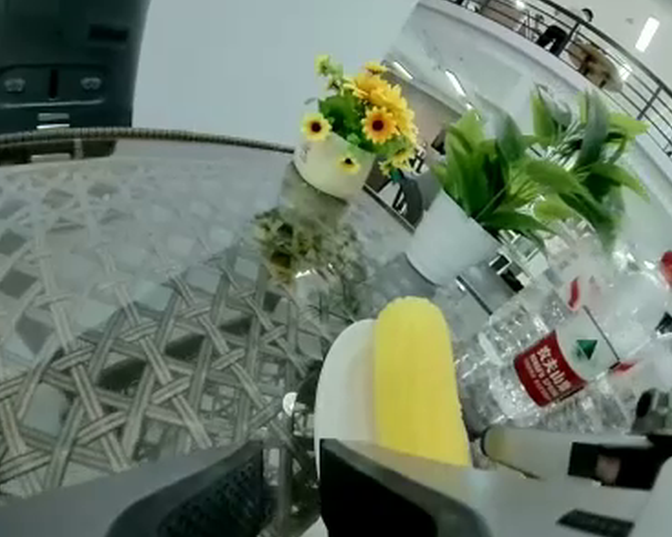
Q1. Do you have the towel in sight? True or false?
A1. False

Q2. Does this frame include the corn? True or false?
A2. True

